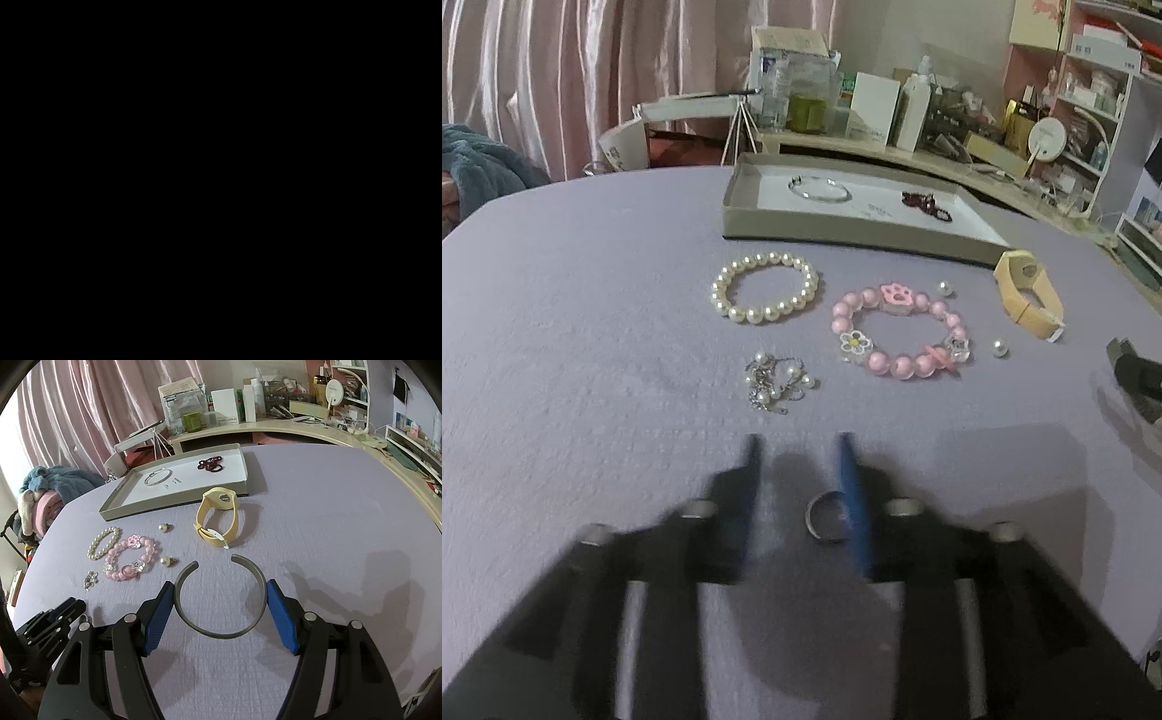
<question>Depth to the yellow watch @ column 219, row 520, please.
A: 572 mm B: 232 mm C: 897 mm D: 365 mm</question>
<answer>B: 232 mm</answer>
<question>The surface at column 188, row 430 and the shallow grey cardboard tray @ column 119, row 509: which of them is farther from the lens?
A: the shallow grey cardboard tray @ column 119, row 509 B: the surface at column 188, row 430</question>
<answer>B: the surface at column 188, row 430</answer>
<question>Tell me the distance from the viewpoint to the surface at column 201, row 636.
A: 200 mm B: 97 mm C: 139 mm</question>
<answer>C: 139 mm</answer>
